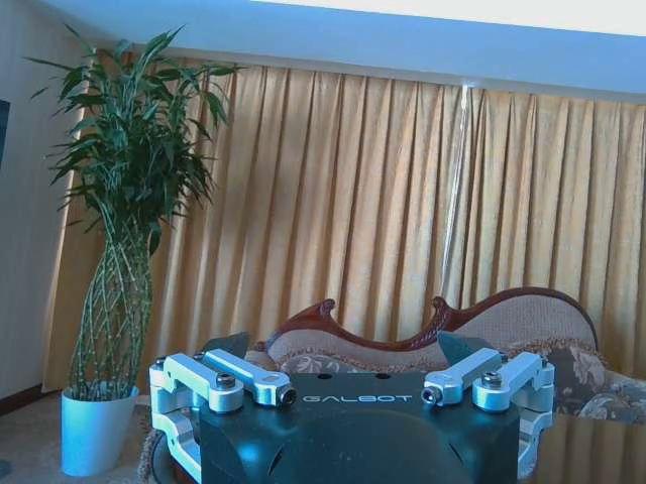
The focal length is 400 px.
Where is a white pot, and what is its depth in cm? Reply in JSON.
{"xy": [93, 426], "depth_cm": 178.3}
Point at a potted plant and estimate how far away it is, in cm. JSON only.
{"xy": [131, 156], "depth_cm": 181.4}
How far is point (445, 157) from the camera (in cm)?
260.1
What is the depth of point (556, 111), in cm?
263.7
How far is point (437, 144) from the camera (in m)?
2.60
